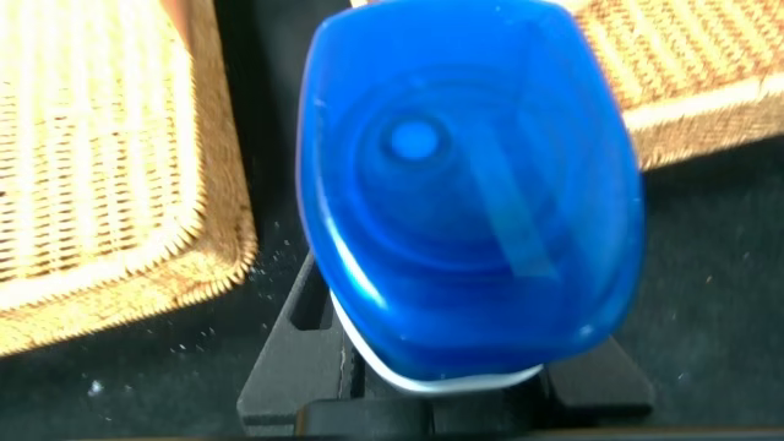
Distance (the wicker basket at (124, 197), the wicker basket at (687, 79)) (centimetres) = 33.0
